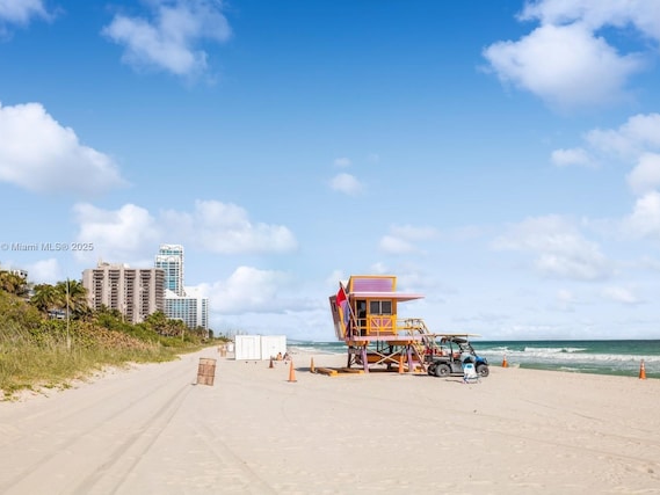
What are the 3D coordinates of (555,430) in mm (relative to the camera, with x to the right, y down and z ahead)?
(4843, 3952, 12462)

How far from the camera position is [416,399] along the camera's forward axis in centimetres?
1895

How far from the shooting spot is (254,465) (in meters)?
8.57

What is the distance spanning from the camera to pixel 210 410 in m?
15.3

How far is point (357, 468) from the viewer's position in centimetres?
851

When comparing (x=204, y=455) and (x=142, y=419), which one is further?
(x=142, y=419)

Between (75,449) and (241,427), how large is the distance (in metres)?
3.85

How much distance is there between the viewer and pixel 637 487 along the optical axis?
24.8 ft

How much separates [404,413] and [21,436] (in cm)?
911

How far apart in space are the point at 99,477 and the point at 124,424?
16.1 ft

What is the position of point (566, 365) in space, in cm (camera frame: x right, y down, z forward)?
(2042, 1024, 5000)

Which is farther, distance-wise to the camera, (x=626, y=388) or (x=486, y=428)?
(x=626, y=388)

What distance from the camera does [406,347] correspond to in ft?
111

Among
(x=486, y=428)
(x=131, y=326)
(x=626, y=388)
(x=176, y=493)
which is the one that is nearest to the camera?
(x=176, y=493)

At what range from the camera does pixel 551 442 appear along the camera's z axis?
11.0 metres

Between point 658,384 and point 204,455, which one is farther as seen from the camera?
point 658,384

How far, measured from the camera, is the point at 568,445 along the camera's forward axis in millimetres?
10582

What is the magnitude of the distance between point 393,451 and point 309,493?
3.22 meters

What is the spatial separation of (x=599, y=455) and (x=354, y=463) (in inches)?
166

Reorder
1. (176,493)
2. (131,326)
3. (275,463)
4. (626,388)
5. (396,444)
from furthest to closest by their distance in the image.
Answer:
1. (131,326)
2. (626,388)
3. (396,444)
4. (275,463)
5. (176,493)

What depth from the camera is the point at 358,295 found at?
1261 inches

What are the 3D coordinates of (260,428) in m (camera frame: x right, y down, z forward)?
(-1.50, 3.90, 12.31)

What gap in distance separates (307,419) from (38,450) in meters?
6.42
